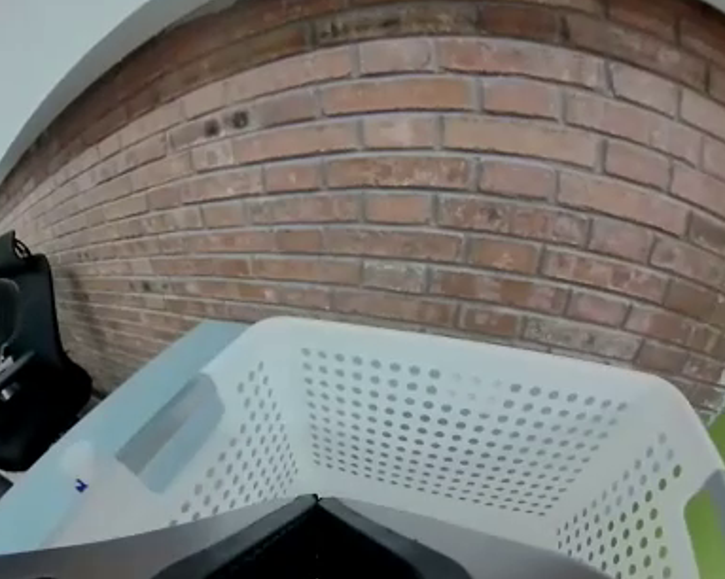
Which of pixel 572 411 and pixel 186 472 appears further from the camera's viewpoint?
pixel 572 411

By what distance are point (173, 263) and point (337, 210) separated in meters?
0.485

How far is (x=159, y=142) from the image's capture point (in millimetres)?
548

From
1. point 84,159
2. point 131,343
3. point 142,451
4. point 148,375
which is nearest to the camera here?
point 142,451

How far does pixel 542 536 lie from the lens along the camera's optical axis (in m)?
0.219

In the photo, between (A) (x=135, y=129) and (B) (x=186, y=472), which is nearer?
(B) (x=186, y=472)

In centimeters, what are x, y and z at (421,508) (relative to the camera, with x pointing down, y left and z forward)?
(25.3, -7.9, 27.6)

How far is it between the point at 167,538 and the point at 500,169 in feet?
1.714

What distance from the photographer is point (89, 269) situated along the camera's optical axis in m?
0.805

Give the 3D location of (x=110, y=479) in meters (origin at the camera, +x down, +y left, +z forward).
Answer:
(0.094, 0.132, 0.092)

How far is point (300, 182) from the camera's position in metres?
0.514

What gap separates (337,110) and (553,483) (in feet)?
1.887

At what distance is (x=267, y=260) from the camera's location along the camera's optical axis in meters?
0.594

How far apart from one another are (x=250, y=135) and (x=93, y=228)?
0.699 meters

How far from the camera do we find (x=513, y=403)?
0.676 feet

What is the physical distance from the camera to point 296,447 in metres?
0.283

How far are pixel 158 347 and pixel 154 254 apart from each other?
1.249ft

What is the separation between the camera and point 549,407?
7.81 inches

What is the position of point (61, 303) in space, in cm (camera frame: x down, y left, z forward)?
(-1.9, 151.8, 100.3)

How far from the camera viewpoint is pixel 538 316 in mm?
480

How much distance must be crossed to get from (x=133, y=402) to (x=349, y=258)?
0.503m

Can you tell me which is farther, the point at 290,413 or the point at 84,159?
the point at 84,159

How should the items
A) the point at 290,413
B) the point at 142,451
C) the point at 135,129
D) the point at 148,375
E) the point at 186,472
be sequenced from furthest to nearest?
the point at 135,129, the point at 148,375, the point at 290,413, the point at 186,472, the point at 142,451
